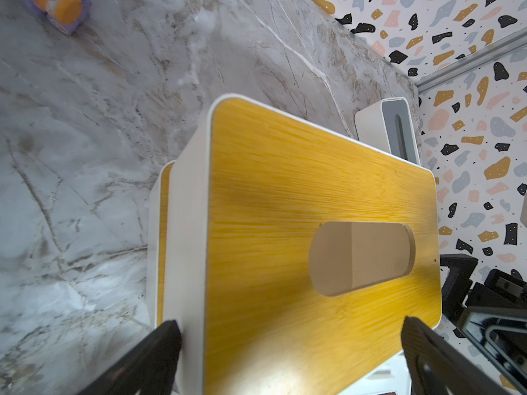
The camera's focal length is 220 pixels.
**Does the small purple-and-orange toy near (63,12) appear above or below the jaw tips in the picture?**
In the picture, the small purple-and-orange toy near (63,12) is above the jaw tips.

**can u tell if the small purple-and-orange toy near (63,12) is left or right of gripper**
Left, I think.

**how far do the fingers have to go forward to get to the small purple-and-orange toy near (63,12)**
Roughly 16 cm.

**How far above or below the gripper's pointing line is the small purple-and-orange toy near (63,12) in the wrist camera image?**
14 cm up in the tool frame.

